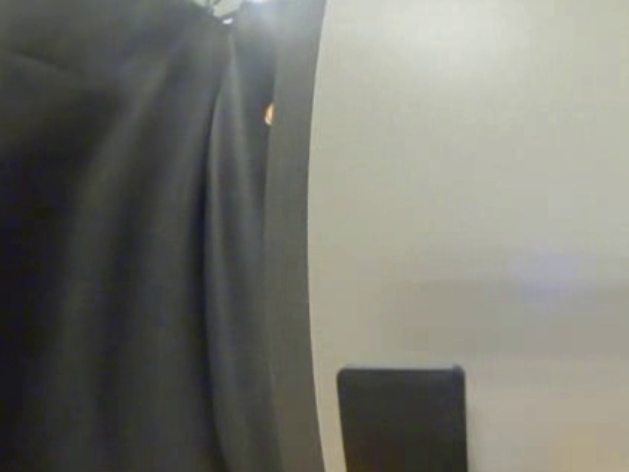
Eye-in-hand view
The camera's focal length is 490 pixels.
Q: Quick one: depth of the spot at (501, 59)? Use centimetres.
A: ~14.0 centimetres
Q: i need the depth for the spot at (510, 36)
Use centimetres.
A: ~14.0 centimetres
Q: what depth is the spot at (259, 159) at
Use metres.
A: ~0.840 metres
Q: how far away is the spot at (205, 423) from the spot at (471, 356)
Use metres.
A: ~0.730 metres
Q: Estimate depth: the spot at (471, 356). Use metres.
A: ~0.130 metres
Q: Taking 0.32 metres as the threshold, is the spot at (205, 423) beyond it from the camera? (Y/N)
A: Y
